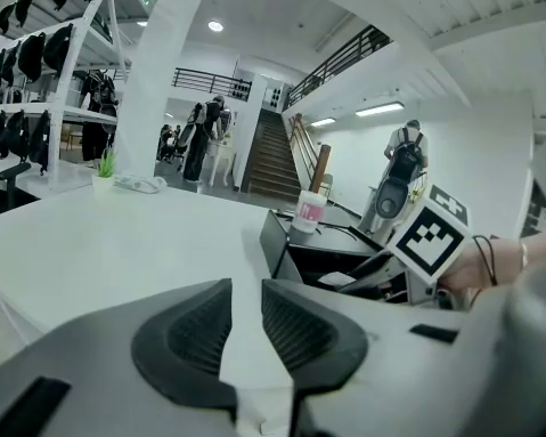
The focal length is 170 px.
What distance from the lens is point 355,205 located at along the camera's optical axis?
12.782ft

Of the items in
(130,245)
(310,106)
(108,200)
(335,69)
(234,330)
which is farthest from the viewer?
(310,106)

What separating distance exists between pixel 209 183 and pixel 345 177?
332.0 cm

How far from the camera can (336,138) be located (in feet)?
14.974

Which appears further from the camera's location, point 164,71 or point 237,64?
point 237,64

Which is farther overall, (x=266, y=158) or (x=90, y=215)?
(x=266, y=158)

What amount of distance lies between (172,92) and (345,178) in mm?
6241

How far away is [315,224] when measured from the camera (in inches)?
14.16

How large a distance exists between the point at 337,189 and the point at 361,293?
4625 millimetres

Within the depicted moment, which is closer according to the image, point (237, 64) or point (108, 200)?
point (108, 200)

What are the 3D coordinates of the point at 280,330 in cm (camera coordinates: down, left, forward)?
(6.5, -0.6, 9.3)

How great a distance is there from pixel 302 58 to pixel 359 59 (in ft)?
11.820

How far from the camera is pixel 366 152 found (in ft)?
11.877

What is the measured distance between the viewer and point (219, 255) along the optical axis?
316 mm

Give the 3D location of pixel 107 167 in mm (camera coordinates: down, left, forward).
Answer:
(-134, 465, 341)

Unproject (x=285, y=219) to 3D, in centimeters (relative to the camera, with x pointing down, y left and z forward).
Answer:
(0.3, -2.9, 39.3)

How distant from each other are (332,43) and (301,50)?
1.129m

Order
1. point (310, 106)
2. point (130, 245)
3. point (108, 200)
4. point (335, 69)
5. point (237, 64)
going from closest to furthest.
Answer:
point (130, 245) < point (108, 200) < point (335, 69) < point (310, 106) < point (237, 64)

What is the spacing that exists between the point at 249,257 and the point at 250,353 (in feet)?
0.633

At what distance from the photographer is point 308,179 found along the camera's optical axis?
4.082m

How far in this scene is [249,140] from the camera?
2.926m

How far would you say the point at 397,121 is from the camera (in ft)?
9.363

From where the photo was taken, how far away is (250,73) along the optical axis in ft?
16.295
